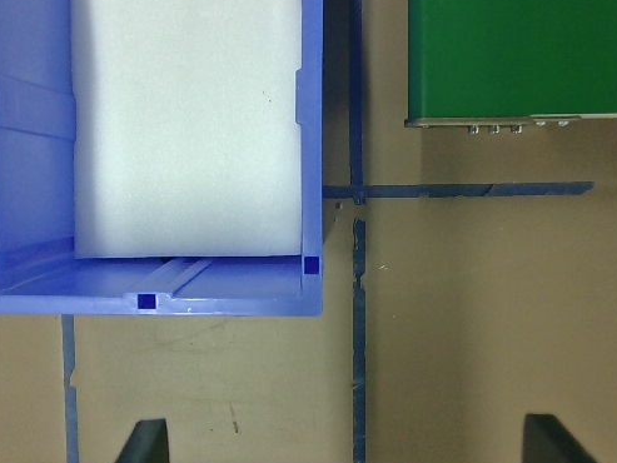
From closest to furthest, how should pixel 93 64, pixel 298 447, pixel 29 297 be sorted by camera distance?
1. pixel 29 297
2. pixel 93 64
3. pixel 298 447

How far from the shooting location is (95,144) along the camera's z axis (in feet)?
1.412

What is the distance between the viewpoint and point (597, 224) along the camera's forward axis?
1.492 ft

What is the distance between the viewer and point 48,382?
1.580ft

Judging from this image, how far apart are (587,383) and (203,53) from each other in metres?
0.394

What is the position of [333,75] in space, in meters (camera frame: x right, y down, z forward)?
(0.019, -0.122, 0.451)

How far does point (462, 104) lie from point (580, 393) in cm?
25.6

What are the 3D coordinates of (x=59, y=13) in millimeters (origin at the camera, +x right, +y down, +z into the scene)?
(-179, -157, 410)

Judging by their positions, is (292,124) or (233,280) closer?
(233,280)

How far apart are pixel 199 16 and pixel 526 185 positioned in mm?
280

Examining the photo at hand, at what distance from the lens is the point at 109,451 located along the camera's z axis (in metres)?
0.485

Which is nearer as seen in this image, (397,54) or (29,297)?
(29,297)

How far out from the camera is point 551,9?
376mm

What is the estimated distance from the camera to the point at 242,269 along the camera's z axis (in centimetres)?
41.4

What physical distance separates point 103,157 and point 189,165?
0.214 feet

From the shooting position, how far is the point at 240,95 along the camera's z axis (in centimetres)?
42.8

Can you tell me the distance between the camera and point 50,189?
1.298ft

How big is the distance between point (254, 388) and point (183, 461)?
8.7cm

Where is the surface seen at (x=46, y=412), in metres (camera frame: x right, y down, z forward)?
(-0.219, 0.152, 0.484)

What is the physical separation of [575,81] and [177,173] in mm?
282

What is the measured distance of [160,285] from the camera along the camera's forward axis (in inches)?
13.56

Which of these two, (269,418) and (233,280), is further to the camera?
(269,418)

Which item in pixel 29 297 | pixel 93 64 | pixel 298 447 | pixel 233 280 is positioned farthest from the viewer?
pixel 298 447
